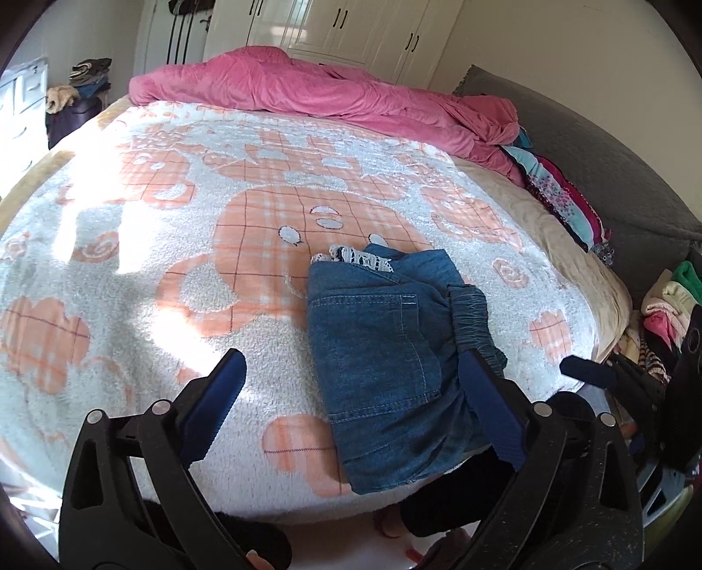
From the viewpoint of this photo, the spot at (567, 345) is 12.7 in away.
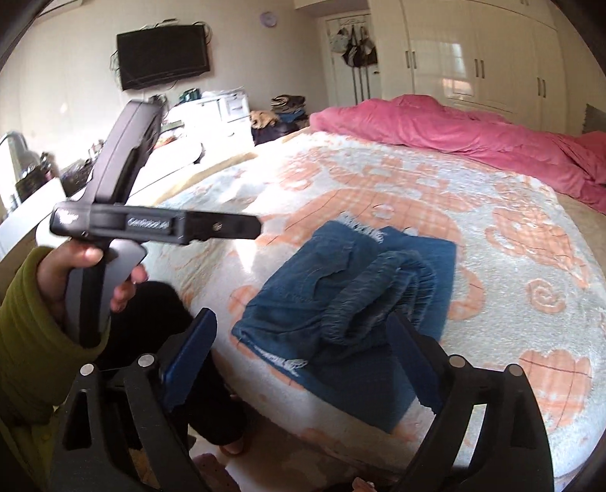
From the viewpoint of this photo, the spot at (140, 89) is 42.3 in away.
